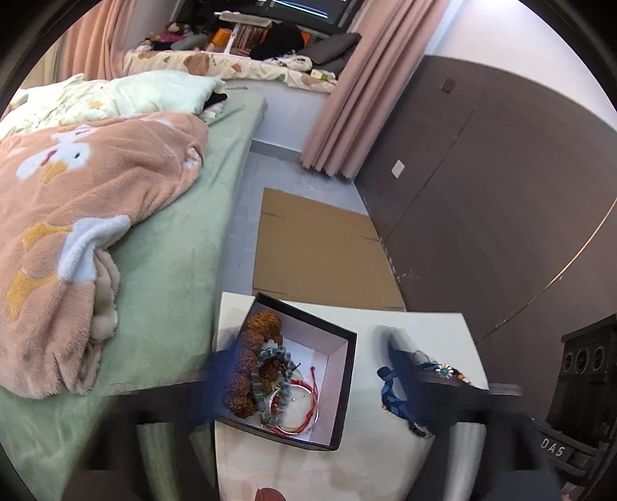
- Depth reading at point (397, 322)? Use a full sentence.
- The image puts point (397, 322) at a depth of 336mm.
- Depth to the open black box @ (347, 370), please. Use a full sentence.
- The range from the camera to the open black box @ (347, 370) is 199mm.
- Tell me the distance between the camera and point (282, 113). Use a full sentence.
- The estimated depth of point (282, 113) from the camera is 1315mm.
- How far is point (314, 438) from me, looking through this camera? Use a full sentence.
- Measured from the camera, point (314, 438) is 178mm away.
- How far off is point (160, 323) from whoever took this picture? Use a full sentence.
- Relative to the camera, point (160, 323) sits at a depth of 207mm.
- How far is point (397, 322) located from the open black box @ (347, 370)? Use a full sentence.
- The open black box @ (347, 370) lies at a distance from point (397, 322) of about 169mm.
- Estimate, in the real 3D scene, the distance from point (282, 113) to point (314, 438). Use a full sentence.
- The distance of point (282, 113) from point (314, 438) is about 1647mm.
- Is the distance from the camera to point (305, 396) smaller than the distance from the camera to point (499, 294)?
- Yes
